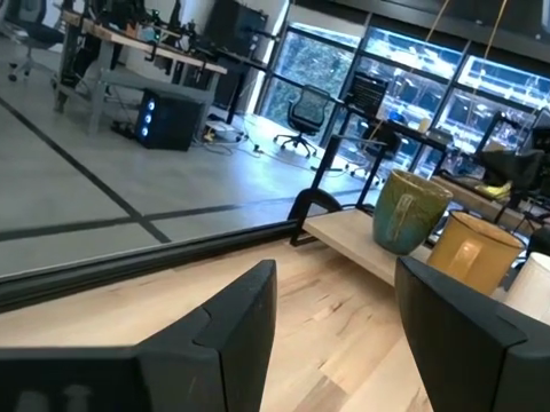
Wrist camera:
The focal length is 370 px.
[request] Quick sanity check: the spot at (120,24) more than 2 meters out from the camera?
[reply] yes
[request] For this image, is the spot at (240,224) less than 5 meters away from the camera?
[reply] yes
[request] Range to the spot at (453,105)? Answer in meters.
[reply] 3.78
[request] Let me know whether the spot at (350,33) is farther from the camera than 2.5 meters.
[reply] yes
